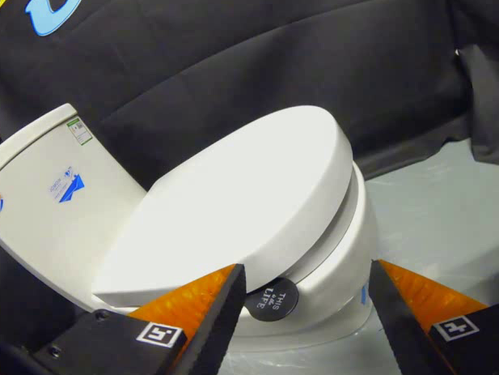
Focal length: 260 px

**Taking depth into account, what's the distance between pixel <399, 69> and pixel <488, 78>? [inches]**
13.1 in

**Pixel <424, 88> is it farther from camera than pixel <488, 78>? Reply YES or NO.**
YES

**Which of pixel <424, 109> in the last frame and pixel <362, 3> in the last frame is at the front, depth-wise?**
pixel <362, 3> in the last frame

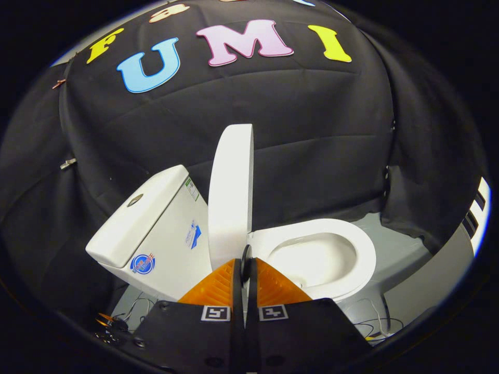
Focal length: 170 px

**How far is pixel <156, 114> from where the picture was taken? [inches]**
25.2 in

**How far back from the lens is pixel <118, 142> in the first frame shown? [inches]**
36.0 in

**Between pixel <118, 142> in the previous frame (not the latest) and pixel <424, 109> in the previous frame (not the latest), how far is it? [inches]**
46.4 in

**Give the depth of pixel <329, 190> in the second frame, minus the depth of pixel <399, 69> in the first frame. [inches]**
9.9 in

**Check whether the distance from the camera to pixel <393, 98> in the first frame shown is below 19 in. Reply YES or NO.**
NO

